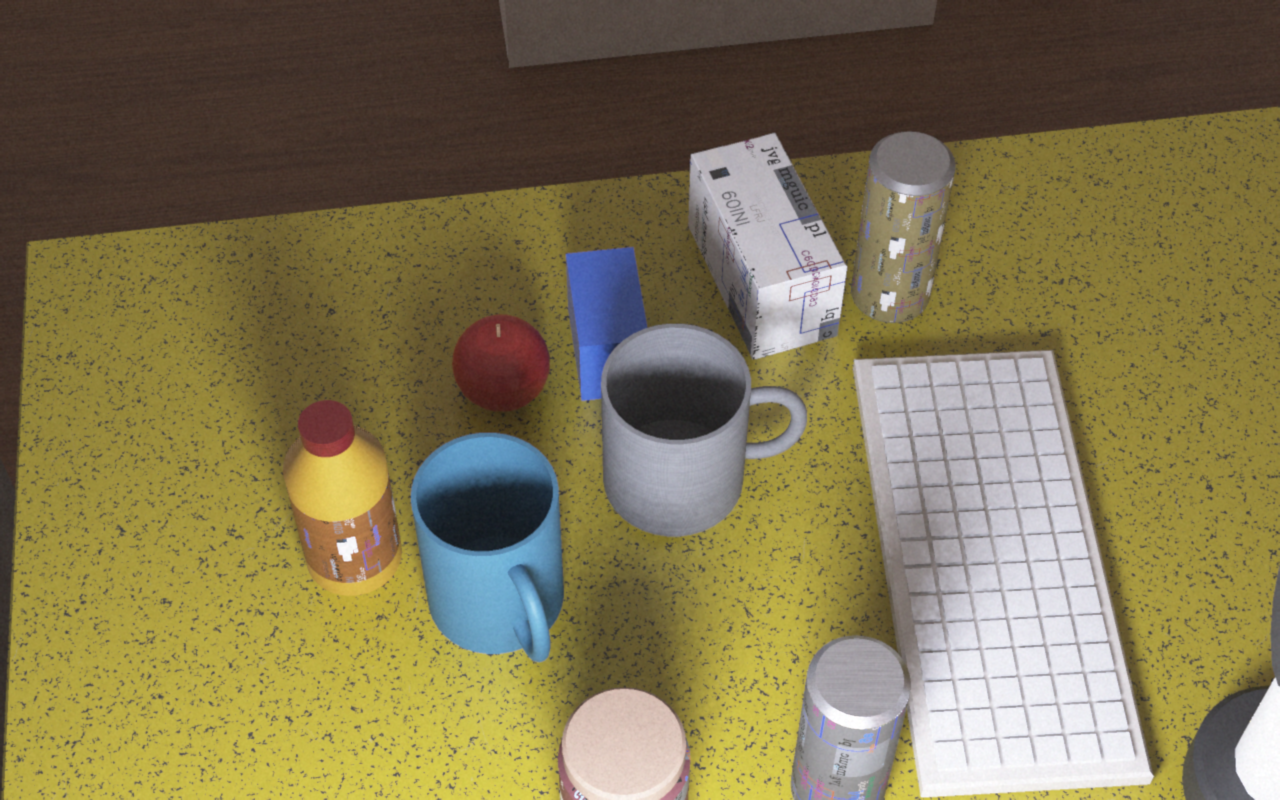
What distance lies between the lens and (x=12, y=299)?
7.743ft

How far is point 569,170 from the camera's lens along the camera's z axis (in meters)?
2.487

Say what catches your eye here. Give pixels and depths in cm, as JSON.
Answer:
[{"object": "box", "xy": [765, 245], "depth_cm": 124.1}, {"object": "mug", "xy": [490, 514], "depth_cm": 117.3}]

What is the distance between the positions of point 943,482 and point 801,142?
1.370 meters

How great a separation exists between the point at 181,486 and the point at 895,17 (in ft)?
5.373

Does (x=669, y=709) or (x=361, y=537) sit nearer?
(x=669, y=709)

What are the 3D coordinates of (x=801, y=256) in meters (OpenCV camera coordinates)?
(0.102, -0.091, 1.235)

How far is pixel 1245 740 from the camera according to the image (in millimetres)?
1058

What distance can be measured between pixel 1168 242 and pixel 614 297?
0.395 meters

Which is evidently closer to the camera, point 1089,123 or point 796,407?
point 796,407

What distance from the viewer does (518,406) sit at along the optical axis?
1.232m

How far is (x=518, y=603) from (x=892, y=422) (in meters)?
0.276

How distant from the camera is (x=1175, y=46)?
2623 mm

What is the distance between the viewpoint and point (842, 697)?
985mm

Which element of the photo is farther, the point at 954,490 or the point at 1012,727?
the point at 954,490

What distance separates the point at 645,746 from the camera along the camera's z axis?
98.6 cm

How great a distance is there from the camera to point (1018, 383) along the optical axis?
1.247 meters

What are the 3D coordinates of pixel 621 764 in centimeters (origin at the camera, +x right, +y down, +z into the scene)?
(-0.9, 18.3, 98.0)
